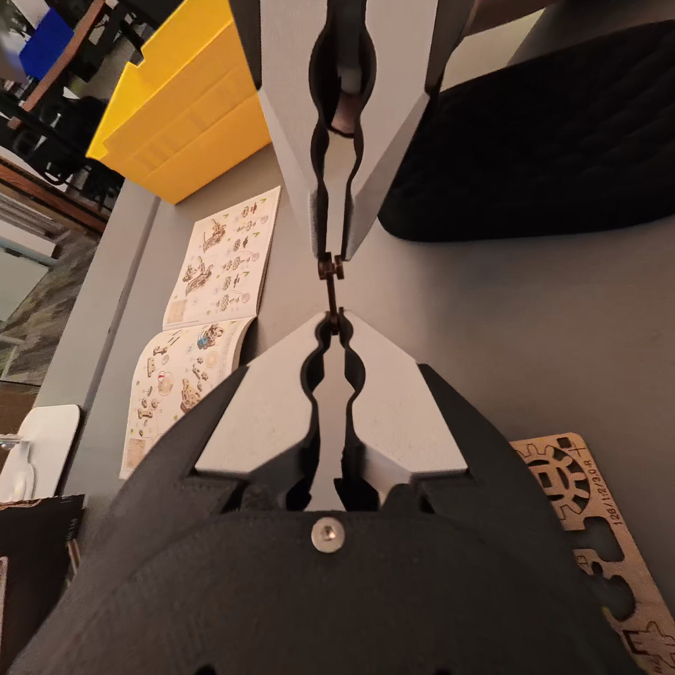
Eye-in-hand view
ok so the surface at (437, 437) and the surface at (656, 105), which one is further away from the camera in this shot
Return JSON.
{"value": "surface at (656, 105)"}
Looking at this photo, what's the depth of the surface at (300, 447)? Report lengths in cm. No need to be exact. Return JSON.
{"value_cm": 7}
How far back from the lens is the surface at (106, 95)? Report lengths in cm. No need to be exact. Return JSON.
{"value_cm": 416}
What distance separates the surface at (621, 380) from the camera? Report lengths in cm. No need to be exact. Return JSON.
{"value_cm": 13}
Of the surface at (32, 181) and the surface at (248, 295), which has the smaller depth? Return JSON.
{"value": "surface at (248, 295)"}
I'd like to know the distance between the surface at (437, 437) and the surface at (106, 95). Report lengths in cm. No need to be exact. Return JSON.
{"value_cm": 642}
